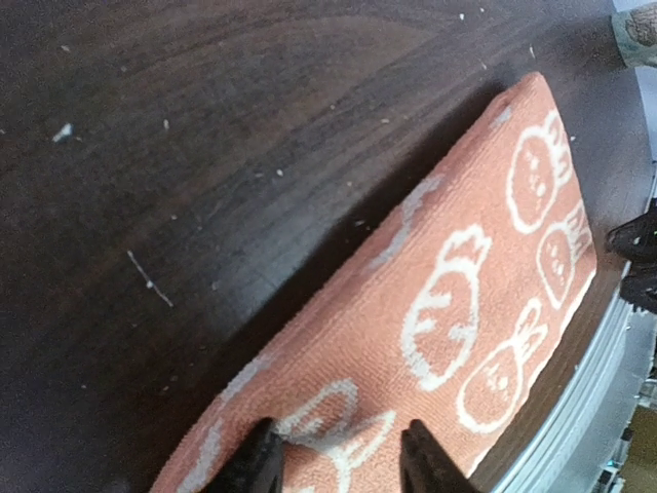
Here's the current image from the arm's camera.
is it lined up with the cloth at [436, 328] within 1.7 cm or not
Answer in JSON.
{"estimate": false}
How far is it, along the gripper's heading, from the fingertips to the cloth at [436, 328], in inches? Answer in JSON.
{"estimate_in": 1.1}
